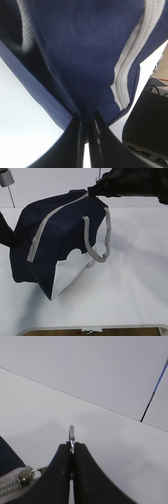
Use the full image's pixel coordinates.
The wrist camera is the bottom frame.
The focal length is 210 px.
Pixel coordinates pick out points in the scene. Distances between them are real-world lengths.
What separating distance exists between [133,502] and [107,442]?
370 mm

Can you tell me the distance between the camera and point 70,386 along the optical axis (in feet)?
1.661

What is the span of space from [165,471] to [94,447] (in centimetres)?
13.6

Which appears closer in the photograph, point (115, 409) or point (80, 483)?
point (80, 483)

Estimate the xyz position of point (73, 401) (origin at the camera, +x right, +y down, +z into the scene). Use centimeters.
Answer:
(-2.4, -4.4, 51.5)

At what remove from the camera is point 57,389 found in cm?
53.2

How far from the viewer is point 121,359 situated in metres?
0.400

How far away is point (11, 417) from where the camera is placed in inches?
18.09

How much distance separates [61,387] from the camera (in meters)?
0.521

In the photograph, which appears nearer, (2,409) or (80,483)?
(80,483)

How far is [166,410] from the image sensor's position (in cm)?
43.2

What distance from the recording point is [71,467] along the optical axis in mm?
103

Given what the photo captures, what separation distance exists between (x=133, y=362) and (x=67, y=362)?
0.473 ft

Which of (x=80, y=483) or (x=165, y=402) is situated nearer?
(x=80, y=483)

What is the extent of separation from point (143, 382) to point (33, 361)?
0.262m

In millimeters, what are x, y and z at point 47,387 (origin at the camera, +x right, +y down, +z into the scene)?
(-94, -83, 543)

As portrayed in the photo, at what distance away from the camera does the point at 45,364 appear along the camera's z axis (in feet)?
1.621
